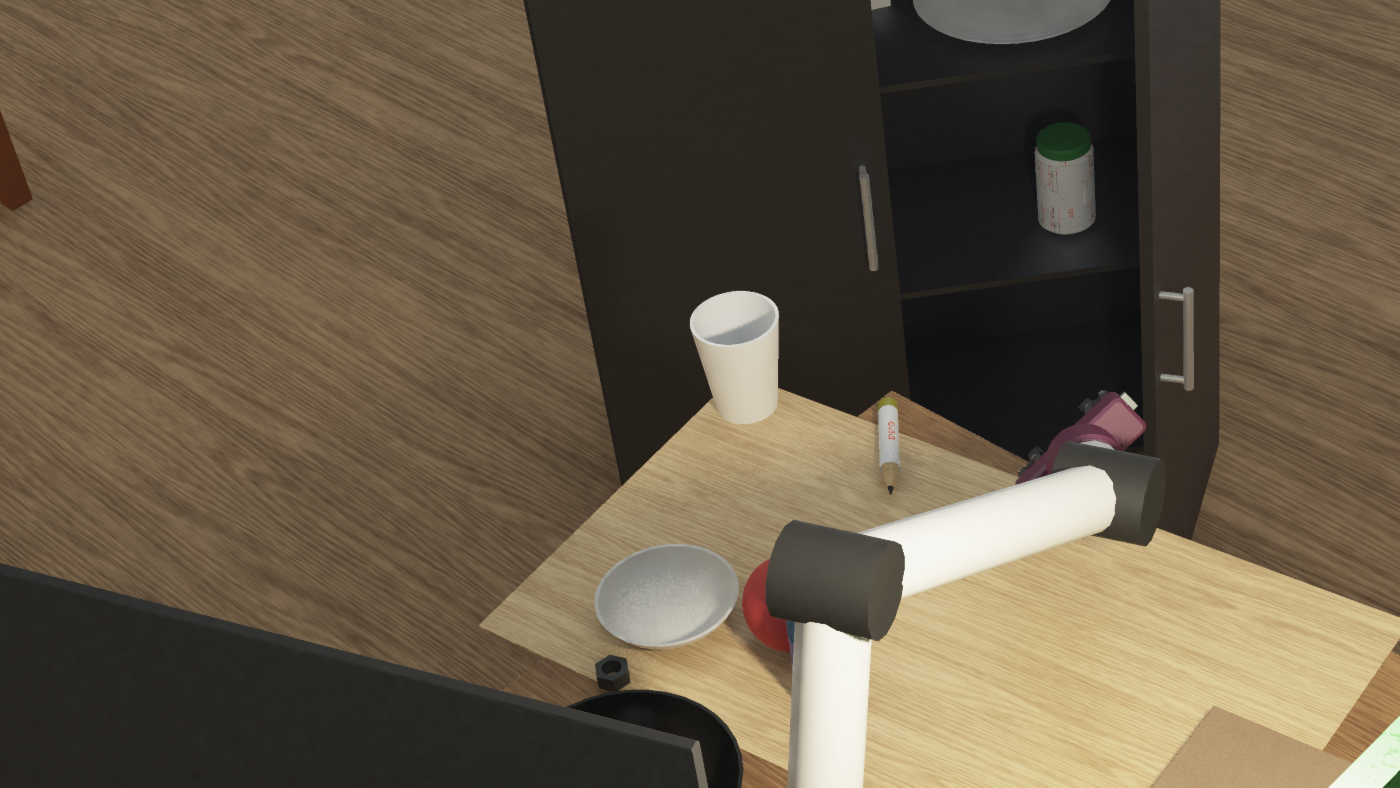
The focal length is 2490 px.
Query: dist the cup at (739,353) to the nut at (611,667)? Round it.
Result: About 0.3 m
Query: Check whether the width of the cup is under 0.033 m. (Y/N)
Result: N
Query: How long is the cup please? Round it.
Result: About 0.1 m
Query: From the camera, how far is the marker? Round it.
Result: About 2.1 m
